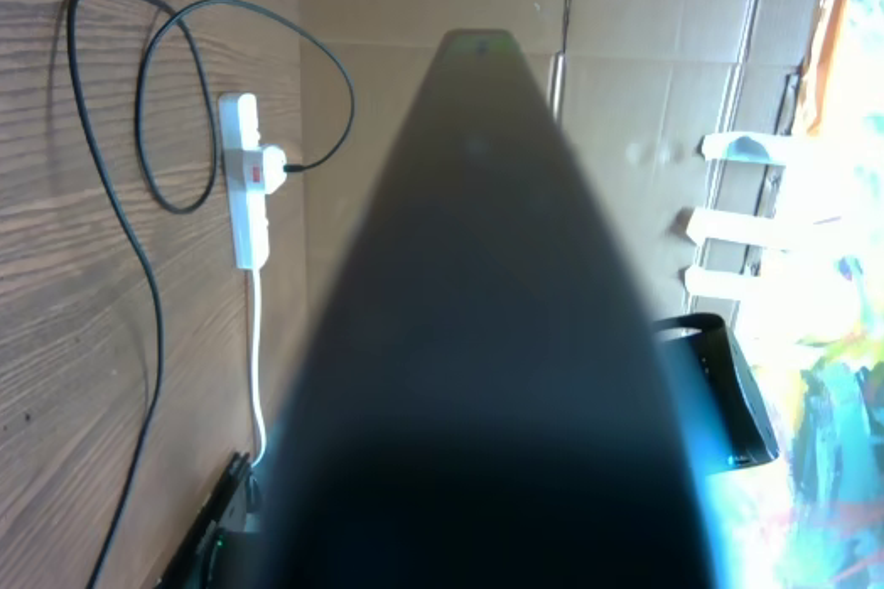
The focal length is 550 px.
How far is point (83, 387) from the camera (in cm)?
38.6
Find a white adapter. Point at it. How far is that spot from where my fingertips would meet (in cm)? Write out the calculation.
Where the fingertips would meet: pixel (431, 480), depth ≈ 9.5 cm
White adapter: pixel (253, 161), depth ≈ 61.5 cm
Forward = object depth - fingertip depth = 61.5 - 9.5 = 52.0 cm
Right of the fingertips ≈ -20.4 cm
Down from the fingertips ≈ -17.4 cm
Total distance = √(forward² + right² + down²) = √(52.0² + (-20.4)² + (-17.4)²) = 58.5 cm
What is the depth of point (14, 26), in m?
0.31
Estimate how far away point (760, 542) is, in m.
1.27
